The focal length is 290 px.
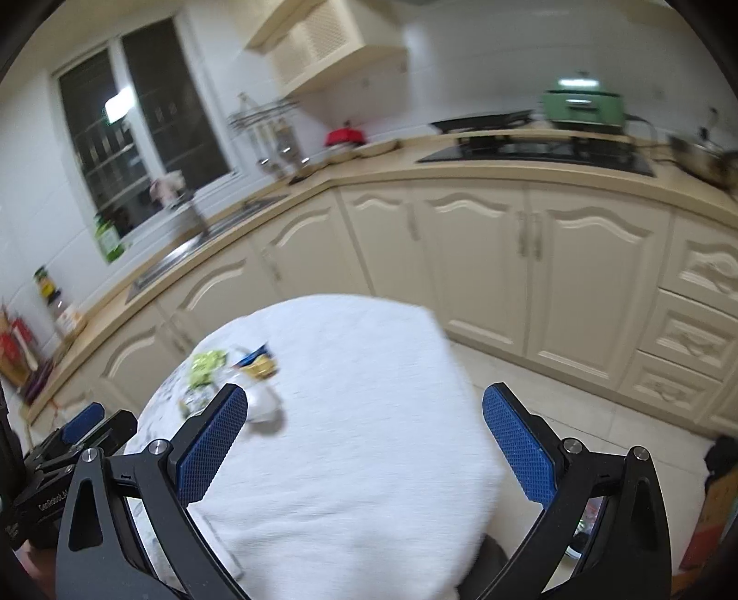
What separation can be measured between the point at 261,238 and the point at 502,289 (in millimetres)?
845

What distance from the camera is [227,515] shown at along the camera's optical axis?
0.202 meters

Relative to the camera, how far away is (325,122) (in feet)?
4.946

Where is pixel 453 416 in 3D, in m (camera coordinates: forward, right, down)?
(0.236, 0.078, 0.105)

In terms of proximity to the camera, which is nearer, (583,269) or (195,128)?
(583,269)

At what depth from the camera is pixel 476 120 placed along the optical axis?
649 mm

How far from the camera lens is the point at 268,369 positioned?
360 millimetres

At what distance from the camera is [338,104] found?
1420 mm

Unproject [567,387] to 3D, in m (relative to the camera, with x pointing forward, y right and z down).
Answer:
(0.827, 0.733, 0.318)

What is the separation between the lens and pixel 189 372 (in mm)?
427

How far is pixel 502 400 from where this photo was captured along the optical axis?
0.305 ft

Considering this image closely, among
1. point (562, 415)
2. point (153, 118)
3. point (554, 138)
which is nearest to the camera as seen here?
point (554, 138)

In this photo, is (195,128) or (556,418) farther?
(195,128)

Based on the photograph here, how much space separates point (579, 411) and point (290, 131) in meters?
1.918

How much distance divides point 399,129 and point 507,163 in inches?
35.72

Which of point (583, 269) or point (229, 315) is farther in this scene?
point (229, 315)

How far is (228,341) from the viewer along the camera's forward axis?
46.5 centimetres

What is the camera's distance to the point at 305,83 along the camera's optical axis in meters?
1.133

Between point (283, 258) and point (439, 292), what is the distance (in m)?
0.606

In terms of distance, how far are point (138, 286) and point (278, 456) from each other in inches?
40.75

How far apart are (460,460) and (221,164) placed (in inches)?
64.60

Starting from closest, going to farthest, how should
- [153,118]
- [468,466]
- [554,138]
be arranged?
1. [468,466]
2. [554,138]
3. [153,118]

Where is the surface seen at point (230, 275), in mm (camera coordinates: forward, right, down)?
(920, -489, -89)
